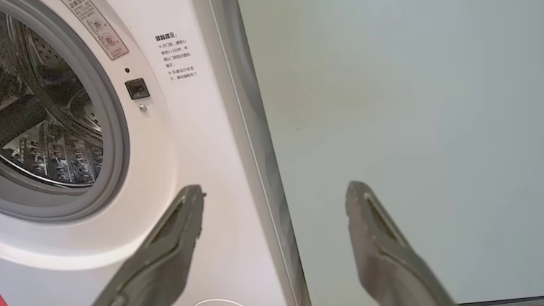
closer: the point at (287,240) or the point at (161,93): point at (161,93)
depth difference (the point at (134,211) farther than the pale teal cabinet at pixel (423,58)) (cm): 15.3
sensor-to-point at (247,6) distance (cm): 32.2
the point at (42,297) observed depth (cm): 59.4
est. distance the point at (161,93) to the pale teal cabinet at pixel (423,58) (cm): 27.7
distance from the point at (232,263) to the point at (247,6) (cm): 34.5
